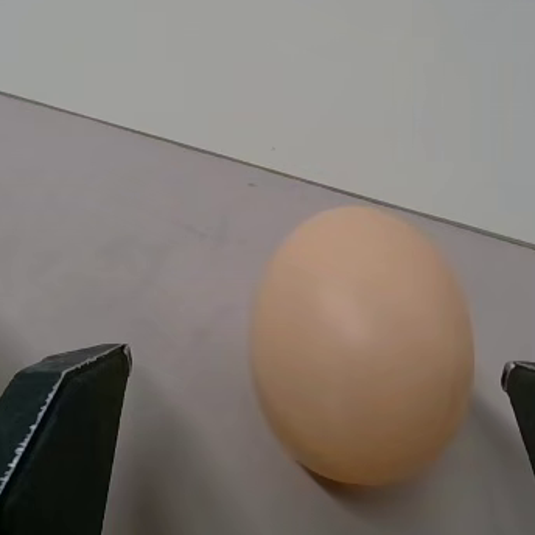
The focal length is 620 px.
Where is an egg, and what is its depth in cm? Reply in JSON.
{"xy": [361, 336], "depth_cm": 9.7}
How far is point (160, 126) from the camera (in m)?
0.156
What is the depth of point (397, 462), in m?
0.101
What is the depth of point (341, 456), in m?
0.100
